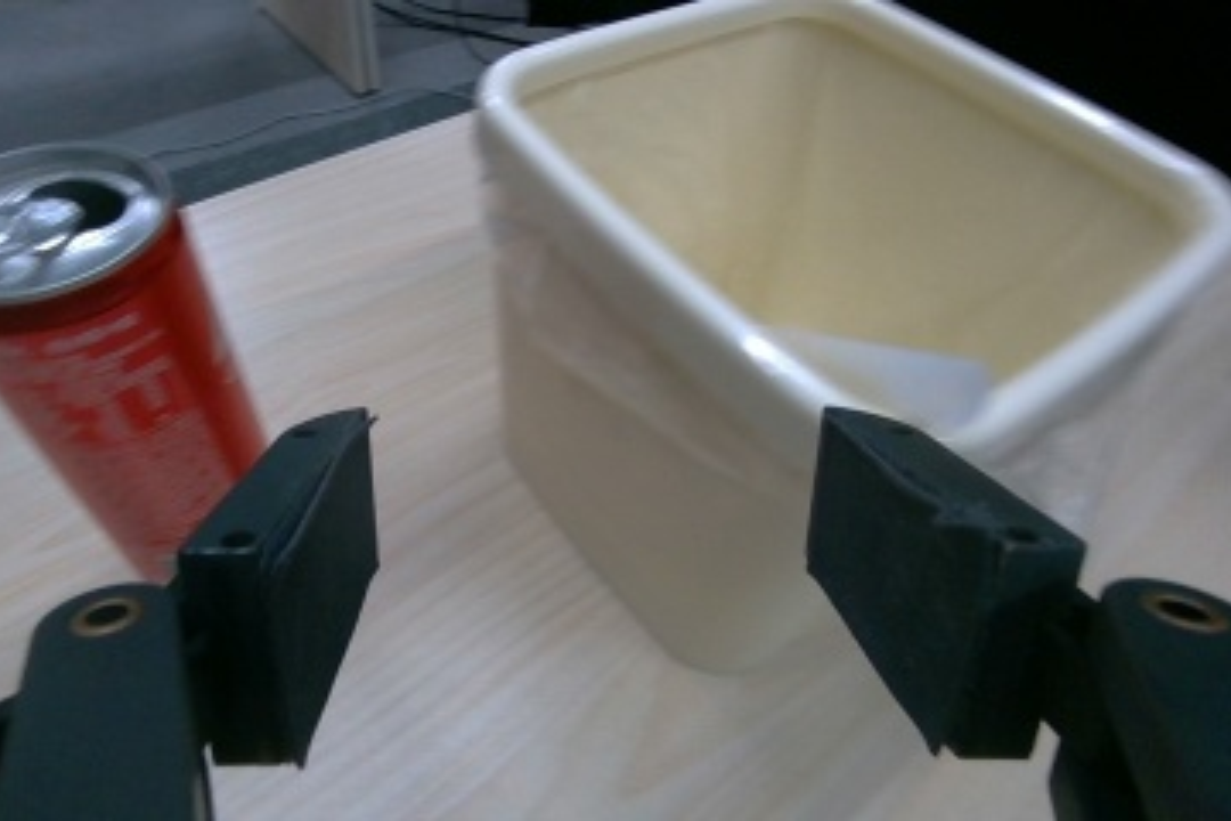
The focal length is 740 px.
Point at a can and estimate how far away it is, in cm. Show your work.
Position in the image: (87, 350)
Edge pixels: (11, 412), (197, 260)
Span in pixels = √((197 − 11)² + (412 − 260)²) = 240 px
Physical span ≈ 5.5 cm
Depth = focal length × physical span ÷ span in pixels = 740 × 5.5 ÷ 240 = 17.0 cm
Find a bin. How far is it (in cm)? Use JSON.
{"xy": [706, 514], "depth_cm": 19.3}
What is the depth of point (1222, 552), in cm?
30.0
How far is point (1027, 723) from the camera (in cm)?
7.1
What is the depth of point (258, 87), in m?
1.701
